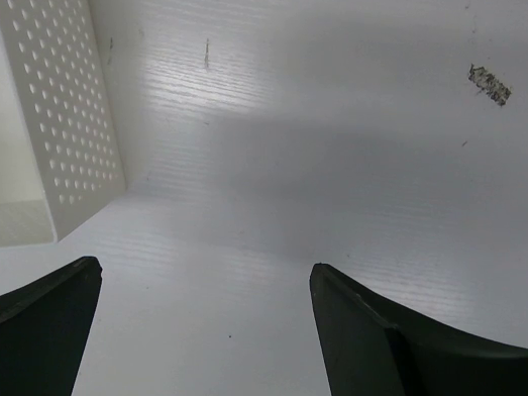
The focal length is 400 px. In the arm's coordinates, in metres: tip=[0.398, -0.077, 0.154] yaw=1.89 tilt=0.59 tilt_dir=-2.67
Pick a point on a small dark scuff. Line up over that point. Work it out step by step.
Small dark scuff: pixel (480, 76)
Where the gripper would land: (232, 189)
Offset right in the image ≈ 0.150 m
Offset up in the image ≈ 0.076 m
Image right, in the arm's axes = (cos(yaw), sin(yaw)) = (cos(1.89), sin(1.89)) = (-0.314, 0.949)
Image up, in the arm's axes = (-sin(yaw), cos(yaw)) = (-0.949, -0.314)
Move = offset right × image right + offset up × image up = 0.150 × (-0.314, 0.949) + 0.076 × (-0.949, -0.314) = (-0.119, 0.118) m
Target = tip + move = (0.398, -0.077) + (-0.119, 0.118) = (0.279, 0.041) m
Length of the move = √((-0.119)² + 0.118²) = 0.168 m
Lined up before the move (within 0.02 m)? 0.168 ≥ 0.02, so no
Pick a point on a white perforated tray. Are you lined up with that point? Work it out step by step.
White perforated tray: pixel (7, 152)
Where the gripper would land: (232, 189)
Offset right in the image ≈ -0.166 m
Offset up in the image ≈ 0.026 m
Image right, in the arm's axes = (cos(yaw), sin(yaw)) = (cos(1.89), sin(1.89)) = (-0.314, 0.949)
Image up, in the arm's axes = (-sin(yaw), cos(yaw)) = (-0.949, -0.314)
Move = offset right × image right + offset up × image up = -0.166 × (-0.314, 0.949) + 0.026 × (-0.949, -0.314) = (0.027, -0.166) m
Target = tip + move = (0.398, -0.077) + (0.027, -0.166) = (0.425, -0.243) m
Length of the move = √(0.027² + (-0.166)²) = 0.168 m
Lined up (within 0.02 m)? 0.168 ≥ 0.02, so no
